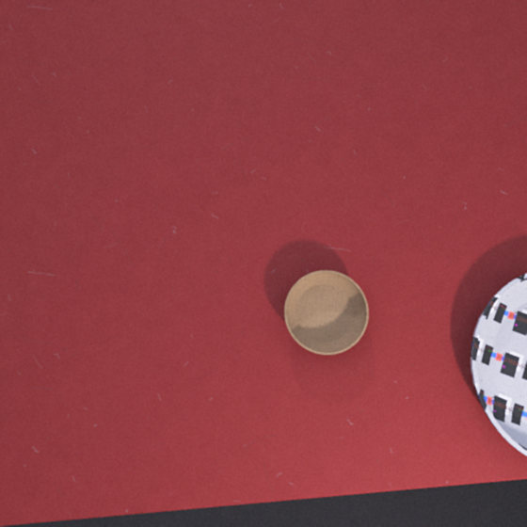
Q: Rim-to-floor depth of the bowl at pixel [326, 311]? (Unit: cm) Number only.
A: 1.9
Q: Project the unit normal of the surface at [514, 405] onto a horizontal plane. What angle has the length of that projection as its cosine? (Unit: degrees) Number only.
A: 89
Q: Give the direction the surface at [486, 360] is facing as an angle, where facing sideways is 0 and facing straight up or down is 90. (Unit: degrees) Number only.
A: 68
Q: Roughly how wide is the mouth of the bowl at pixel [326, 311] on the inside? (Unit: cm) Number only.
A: 9.1
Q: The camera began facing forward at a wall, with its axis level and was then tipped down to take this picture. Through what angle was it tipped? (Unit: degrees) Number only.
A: 80
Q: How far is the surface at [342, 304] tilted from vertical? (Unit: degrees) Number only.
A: 90
